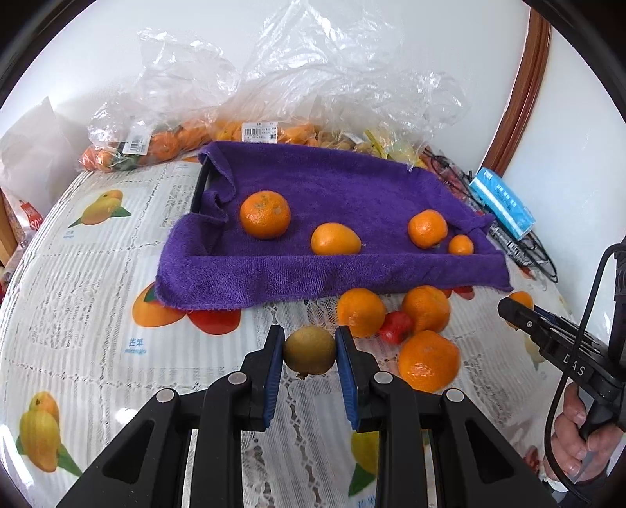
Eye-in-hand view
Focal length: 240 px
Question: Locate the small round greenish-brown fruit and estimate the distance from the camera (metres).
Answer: x=309, y=350, 0.10 metres

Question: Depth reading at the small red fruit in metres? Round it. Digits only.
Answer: 0.15

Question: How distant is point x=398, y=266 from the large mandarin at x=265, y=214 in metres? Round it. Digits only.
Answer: 0.11

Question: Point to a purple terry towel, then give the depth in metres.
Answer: x=333, y=188, 0.29 metres

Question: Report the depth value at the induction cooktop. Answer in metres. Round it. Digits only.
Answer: no induction cooktop in view

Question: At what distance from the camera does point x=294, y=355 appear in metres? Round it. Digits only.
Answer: 0.11

